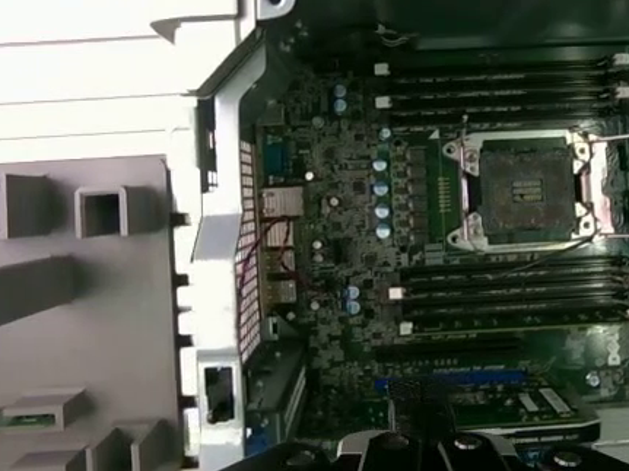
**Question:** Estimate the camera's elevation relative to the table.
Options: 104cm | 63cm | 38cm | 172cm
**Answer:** 38cm

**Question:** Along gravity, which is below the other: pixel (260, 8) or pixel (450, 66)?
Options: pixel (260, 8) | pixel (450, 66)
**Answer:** pixel (450, 66)

